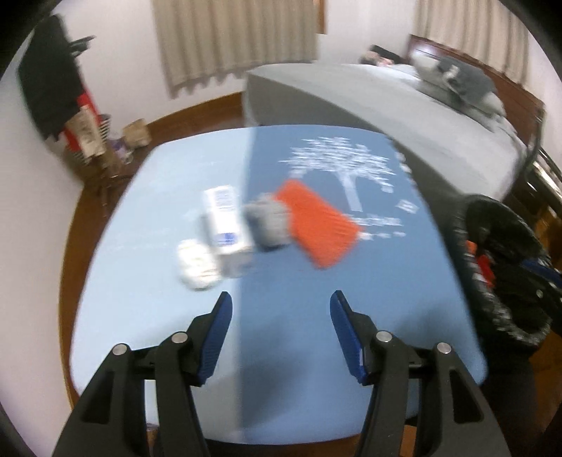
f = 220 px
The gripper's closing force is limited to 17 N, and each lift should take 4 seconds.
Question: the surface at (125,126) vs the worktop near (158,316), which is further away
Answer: surface at (125,126)

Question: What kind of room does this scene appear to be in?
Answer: It appears to be a bedroom.

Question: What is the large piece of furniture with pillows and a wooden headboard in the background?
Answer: It is a bed.

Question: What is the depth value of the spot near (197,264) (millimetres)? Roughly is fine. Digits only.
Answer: 221

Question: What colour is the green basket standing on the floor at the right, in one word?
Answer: Black

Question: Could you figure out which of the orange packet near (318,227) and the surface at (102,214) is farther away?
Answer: surface at (102,214)

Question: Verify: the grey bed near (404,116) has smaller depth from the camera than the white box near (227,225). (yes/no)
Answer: no

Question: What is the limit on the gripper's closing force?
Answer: 17 N

